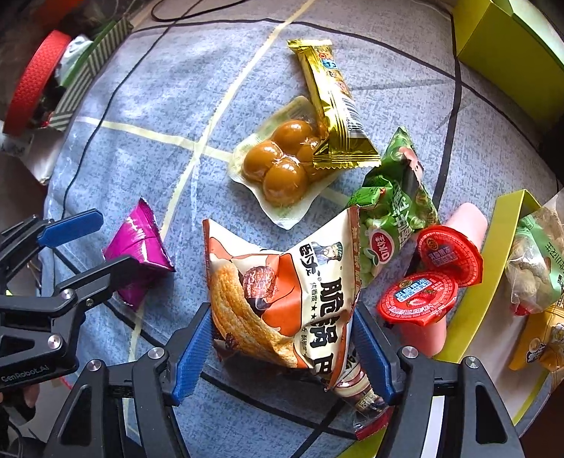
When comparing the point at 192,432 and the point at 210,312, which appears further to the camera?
the point at 192,432

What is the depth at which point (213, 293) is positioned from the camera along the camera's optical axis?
100 millimetres

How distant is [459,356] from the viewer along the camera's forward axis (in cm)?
8.8

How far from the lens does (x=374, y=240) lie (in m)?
0.111

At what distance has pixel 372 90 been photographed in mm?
144

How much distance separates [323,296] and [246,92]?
0.157 m

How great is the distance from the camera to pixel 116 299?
0.518 ft

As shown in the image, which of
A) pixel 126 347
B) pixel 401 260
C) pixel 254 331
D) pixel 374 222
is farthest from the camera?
pixel 126 347

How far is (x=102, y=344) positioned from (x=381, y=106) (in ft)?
1.065

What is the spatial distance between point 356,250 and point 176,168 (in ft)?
0.458

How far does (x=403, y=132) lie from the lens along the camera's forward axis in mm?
118

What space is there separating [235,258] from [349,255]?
0.165 feet

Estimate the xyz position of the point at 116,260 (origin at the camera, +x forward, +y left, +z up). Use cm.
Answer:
(10.8, 9.5, -1.7)

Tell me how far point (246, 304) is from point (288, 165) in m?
0.080

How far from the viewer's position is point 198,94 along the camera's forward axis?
0.534 feet

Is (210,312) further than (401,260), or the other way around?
(401,260)

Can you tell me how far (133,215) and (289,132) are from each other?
0.119 metres

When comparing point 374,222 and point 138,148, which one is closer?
point 374,222

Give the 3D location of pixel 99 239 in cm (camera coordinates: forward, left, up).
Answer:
(16.3, 16.7, -0.6)

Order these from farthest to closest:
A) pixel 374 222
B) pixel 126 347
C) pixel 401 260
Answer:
1. pixel 126 347
2. pixel 401 260
3. pixel 374 222

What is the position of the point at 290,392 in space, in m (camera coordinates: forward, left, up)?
(0.132, -0.006, -0.113)

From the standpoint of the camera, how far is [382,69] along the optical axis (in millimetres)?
144

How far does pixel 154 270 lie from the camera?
0.454 feet
